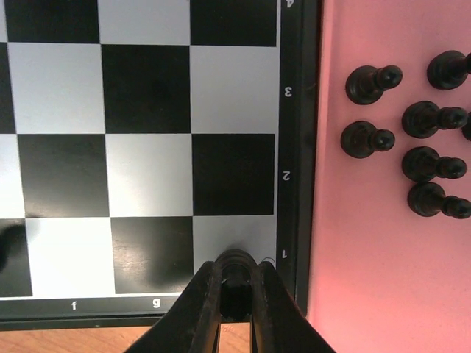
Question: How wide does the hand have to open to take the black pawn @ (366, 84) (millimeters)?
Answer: 14

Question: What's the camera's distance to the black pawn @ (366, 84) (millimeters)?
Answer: 112

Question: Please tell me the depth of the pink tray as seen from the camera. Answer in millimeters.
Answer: 135

